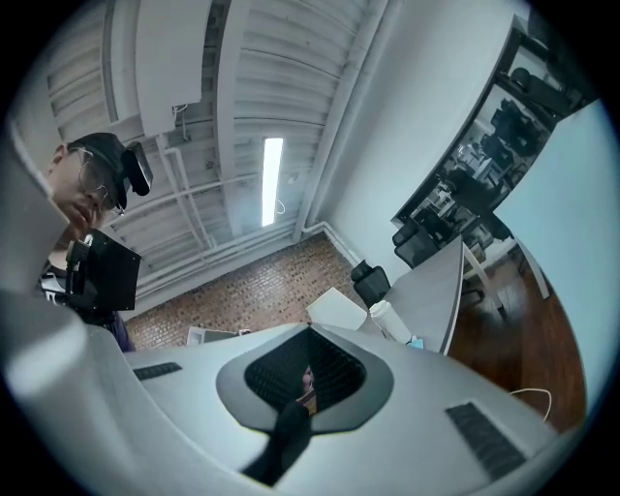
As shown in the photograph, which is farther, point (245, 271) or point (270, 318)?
point (245, 271)

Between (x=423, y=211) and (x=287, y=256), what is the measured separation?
96.94 inches

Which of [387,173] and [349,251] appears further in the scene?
[349,251]

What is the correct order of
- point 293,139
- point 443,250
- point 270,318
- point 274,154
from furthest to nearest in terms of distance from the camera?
point 270,318, point 293,139, point 274,154, point 443,250

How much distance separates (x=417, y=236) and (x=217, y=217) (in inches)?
110.76

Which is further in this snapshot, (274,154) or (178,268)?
(178,268)

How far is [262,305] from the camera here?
83.97 inches

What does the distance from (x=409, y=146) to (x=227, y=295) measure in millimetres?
3338

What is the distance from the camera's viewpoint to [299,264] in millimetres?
2738

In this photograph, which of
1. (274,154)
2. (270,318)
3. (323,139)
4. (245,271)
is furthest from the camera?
(245,271)

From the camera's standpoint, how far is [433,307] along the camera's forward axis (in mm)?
501

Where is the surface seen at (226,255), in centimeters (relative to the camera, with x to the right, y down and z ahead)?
(-131.6, 15.3, 211.8)

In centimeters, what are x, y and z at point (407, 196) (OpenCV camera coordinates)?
(133.3, -67.6, 172.6)

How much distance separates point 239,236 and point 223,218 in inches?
15.28

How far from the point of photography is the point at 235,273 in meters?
2.30

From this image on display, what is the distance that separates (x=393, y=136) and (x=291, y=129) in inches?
54.00

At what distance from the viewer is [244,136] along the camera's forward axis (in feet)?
4.54

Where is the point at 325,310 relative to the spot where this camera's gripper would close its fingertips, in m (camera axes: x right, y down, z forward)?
(0.063, 0.185, 0.401)

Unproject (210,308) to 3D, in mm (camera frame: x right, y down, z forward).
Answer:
(-1500, 955, 1865)

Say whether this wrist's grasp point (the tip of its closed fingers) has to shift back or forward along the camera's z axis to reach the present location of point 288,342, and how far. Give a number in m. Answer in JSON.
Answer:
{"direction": "back", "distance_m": 0.026}

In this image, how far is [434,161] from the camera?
1286 millimetres

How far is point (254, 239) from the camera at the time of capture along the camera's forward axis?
2.31 m

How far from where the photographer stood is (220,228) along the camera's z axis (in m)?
2.15

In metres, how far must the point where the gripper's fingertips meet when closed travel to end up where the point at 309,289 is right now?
2.50

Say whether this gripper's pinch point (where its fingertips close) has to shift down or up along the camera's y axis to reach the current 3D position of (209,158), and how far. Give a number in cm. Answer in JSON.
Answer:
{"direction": "up", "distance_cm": 104.0}

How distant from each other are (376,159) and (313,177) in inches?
38.24

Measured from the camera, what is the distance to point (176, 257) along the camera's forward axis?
188.0 cm
